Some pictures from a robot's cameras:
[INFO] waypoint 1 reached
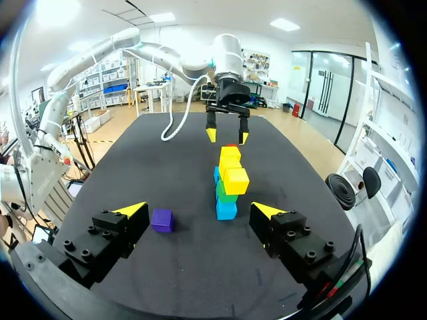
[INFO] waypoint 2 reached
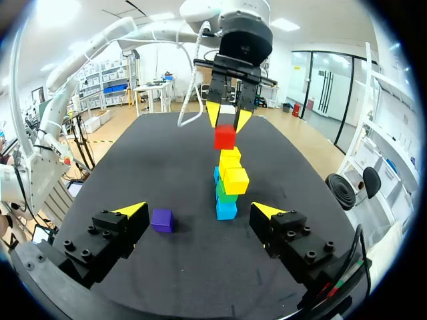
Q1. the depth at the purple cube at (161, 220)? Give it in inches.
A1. Approximately 8 in

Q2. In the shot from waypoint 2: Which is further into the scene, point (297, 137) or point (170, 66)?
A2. Point (170, 66)

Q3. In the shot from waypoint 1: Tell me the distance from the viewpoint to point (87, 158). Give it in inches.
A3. Approximately 59 in

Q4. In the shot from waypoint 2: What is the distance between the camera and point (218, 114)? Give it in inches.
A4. Approximately 8 in

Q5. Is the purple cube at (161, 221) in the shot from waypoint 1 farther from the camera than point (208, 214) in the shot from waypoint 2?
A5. Nope

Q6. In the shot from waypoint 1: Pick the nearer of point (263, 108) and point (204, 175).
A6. Point (204, 175)

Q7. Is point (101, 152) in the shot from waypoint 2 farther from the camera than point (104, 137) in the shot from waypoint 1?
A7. Nope

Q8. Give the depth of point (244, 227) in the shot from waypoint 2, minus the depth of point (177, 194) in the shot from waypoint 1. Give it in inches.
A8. -2 in

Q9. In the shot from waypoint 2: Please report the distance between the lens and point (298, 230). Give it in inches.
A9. Approximately 2 in

